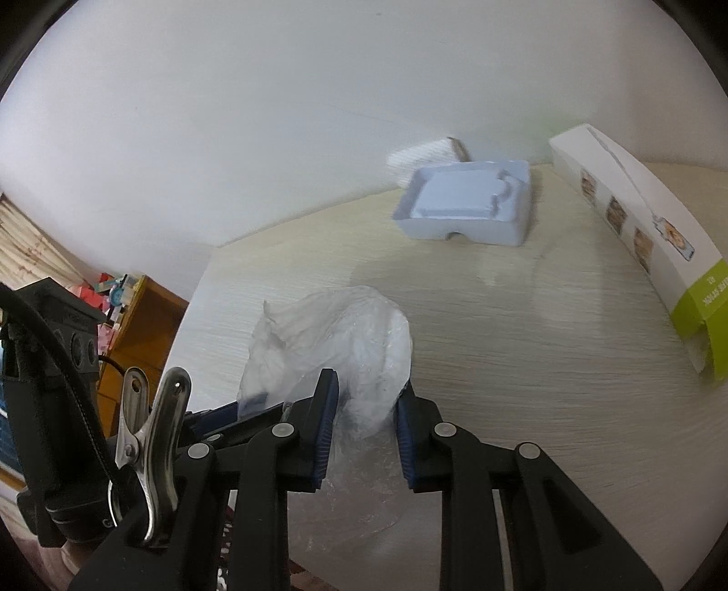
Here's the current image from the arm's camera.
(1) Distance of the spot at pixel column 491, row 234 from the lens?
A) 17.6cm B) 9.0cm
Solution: A)
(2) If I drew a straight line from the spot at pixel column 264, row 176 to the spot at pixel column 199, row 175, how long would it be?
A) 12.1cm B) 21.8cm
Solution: A)
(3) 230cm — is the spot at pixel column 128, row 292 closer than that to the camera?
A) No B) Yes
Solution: B)
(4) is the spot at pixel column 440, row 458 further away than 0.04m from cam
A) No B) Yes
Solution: B)
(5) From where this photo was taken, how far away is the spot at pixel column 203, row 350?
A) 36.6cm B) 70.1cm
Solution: A)
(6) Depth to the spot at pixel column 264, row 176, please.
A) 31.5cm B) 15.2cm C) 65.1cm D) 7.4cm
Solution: A)
